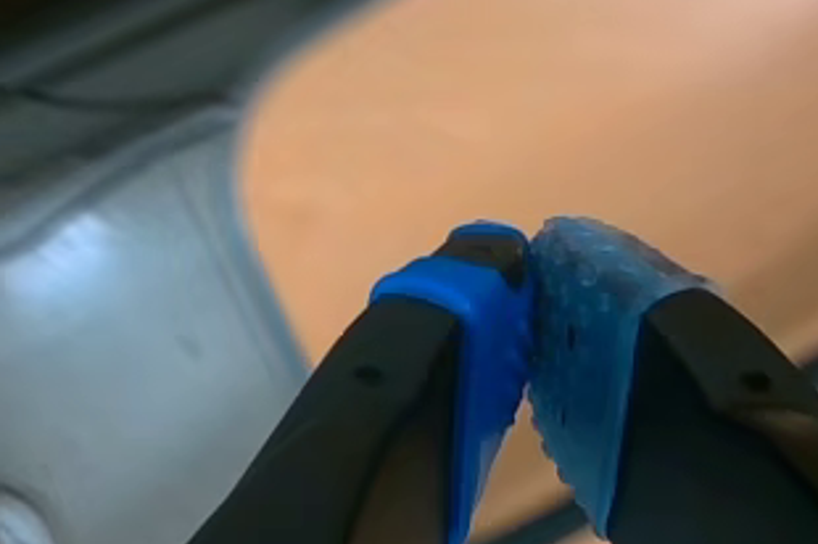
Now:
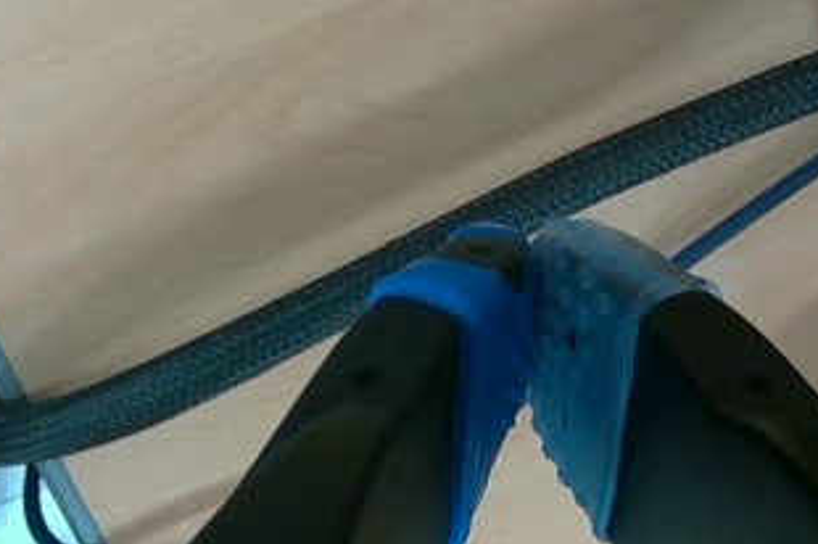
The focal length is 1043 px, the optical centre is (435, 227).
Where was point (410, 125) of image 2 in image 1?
hidden
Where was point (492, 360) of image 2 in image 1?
on the gripper
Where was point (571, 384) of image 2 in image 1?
on the gripper
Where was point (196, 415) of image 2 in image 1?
out of view
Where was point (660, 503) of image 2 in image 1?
on the gripper
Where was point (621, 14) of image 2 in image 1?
out of view
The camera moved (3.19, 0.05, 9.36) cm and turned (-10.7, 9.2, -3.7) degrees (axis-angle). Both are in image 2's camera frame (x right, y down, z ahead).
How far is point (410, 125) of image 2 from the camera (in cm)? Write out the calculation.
In image 1: hidden, so can't triangulate
Depth by eye ~ 26.9 cm
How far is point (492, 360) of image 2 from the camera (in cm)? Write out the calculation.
In image 1: it moves with the camera, so can't triangulate
Depth by eye ~ 11.5 cm
